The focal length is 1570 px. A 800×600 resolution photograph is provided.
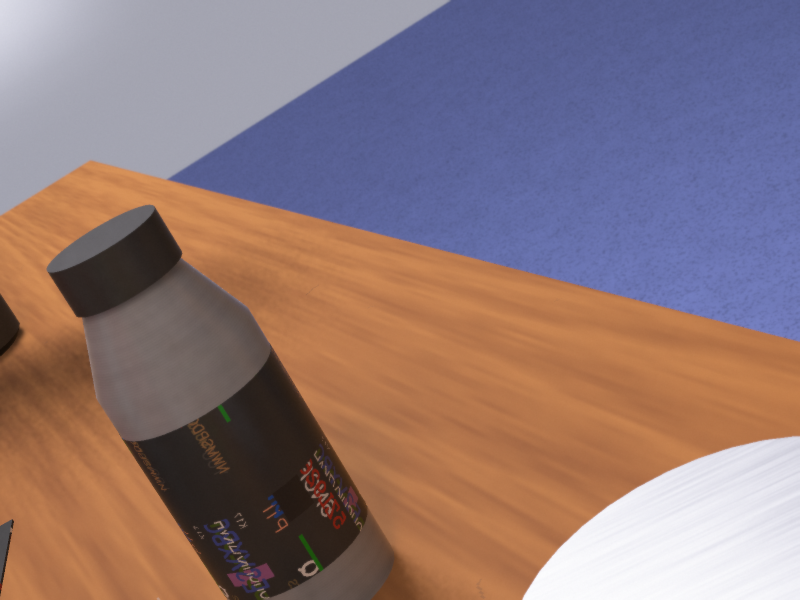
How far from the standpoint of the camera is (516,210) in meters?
2.994

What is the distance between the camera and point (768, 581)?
0.260 metres

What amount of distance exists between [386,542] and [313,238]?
32.1 cm

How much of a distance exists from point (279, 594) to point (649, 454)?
98 mm

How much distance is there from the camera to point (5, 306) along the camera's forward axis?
825mm

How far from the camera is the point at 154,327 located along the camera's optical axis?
369 millimetres

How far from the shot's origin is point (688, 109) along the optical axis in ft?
9.893

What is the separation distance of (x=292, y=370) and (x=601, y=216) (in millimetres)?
2206

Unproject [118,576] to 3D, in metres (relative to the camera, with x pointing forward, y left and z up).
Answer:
(0.487, 0.087, -0.086)

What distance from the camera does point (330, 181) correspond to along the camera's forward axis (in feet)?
12.797

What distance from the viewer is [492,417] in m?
0.454

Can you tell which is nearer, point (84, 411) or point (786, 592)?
point (786, 592)

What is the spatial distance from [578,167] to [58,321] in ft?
7.538

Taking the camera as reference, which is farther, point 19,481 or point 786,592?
point 19,481

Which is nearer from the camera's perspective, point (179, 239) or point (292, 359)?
point (292, 359)

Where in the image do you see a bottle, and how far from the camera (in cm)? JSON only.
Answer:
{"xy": [217, 421], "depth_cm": 37.3}

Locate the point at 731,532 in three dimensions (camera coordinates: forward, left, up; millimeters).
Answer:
(278, -59, -41)

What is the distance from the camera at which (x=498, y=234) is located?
292.4 centimetres
